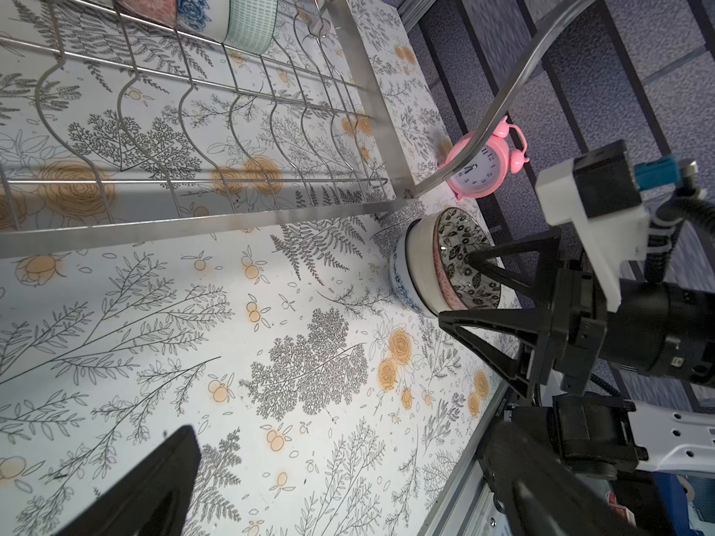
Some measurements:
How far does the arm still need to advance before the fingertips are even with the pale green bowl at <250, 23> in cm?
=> ~23.1 cm.
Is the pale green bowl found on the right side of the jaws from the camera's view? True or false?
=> False.
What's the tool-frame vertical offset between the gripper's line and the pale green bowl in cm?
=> Up: 14.2 cm.
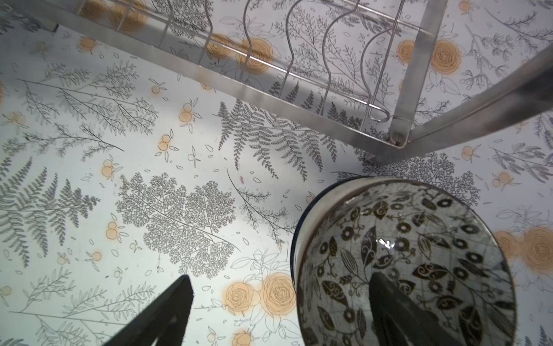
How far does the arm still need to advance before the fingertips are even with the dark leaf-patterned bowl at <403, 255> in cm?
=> ~4.1 cm.
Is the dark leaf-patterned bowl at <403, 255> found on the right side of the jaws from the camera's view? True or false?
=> True.
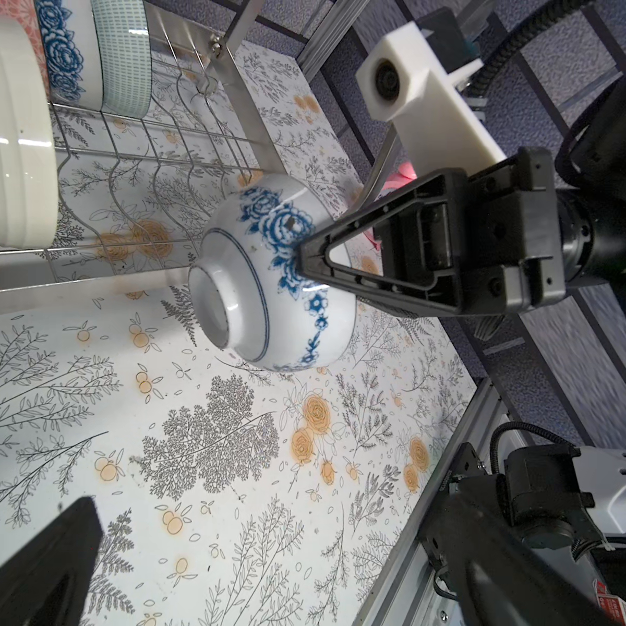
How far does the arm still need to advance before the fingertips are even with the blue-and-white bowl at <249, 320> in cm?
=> ~9.4 cm.
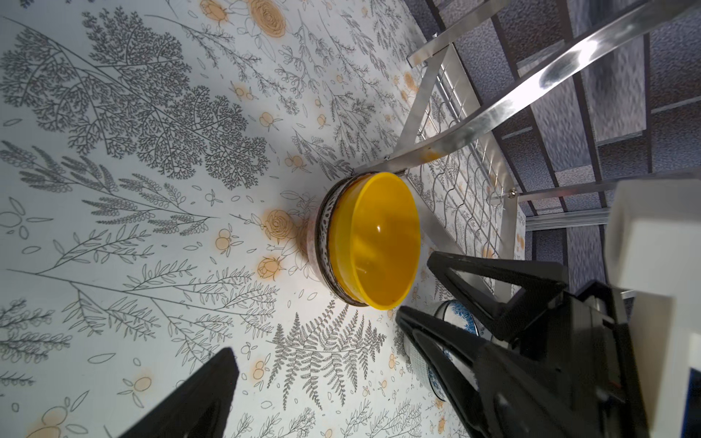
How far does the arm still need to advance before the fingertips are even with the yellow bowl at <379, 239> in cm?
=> ~16.0 cm.
